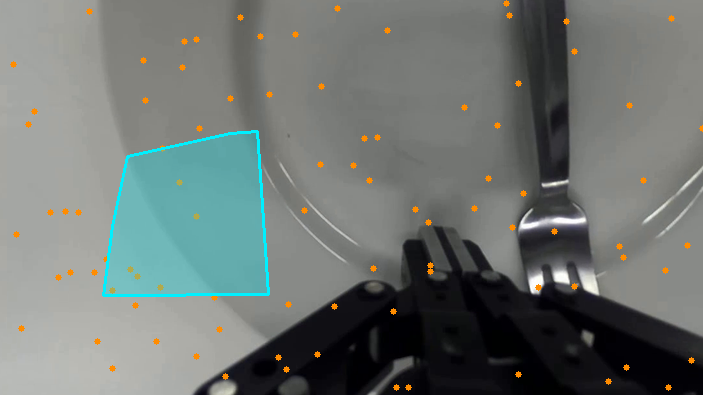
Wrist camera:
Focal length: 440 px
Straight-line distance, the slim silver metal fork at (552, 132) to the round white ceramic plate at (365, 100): 3 inches.
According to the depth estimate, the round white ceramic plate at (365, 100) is 6 inches from the camera.
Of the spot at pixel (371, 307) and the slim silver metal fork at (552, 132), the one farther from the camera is the slim silver metal fork at (552, 132).
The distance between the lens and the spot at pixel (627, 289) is 7 inches.
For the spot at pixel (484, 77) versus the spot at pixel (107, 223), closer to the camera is the spot at pixel (484, 77).
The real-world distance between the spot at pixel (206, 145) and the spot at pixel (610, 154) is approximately 6 inches.
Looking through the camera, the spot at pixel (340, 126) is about 6 inches away.
